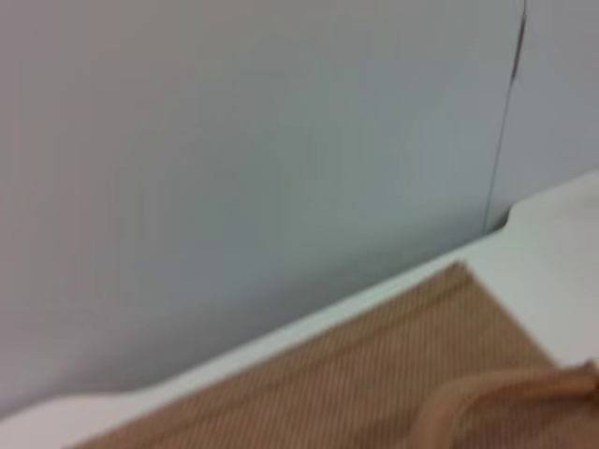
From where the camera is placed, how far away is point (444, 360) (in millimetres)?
346

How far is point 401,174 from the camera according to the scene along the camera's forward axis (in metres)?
0.42

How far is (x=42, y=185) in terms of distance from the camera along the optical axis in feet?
0.92

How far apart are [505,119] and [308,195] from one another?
19.3 cm

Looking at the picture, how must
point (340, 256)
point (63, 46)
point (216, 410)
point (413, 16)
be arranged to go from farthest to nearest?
point (340, 256), point (413, 16), point (216, 410), point (63, 46)

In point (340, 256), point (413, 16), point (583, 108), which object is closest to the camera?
point (413, 16)

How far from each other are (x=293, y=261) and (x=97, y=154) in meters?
0.16

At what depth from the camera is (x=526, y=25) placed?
428 millimetres

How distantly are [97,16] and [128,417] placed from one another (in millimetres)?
207

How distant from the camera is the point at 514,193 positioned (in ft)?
1.68

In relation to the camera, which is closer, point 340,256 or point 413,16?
point 413,16

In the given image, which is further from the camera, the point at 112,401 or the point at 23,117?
the point at 112,401

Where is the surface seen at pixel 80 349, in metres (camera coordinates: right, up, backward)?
(-0.123, -0.071, -0.334)

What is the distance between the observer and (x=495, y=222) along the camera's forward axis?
51.5cm

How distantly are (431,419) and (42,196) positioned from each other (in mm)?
228

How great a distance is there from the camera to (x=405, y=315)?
1.225ft

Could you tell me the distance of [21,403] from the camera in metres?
0.33

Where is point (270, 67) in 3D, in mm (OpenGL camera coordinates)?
(-13, 89, -320)

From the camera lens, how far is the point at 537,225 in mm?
481

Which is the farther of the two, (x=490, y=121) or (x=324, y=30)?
(x=490, y=121)

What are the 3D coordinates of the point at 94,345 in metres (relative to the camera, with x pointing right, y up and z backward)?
(-0.117, -0.070, -0.338)

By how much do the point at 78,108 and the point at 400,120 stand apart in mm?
214

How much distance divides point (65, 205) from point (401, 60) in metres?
0.22
